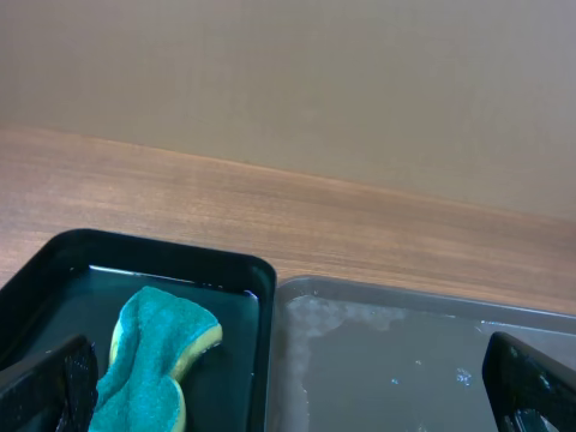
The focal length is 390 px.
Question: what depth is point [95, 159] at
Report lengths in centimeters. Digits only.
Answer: 53.4

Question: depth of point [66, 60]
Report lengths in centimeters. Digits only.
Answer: 53.1

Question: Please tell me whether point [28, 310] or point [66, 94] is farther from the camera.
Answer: point [66, 94]

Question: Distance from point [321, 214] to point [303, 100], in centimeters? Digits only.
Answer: 16.9

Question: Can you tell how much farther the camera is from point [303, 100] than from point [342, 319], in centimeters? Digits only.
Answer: 20.7

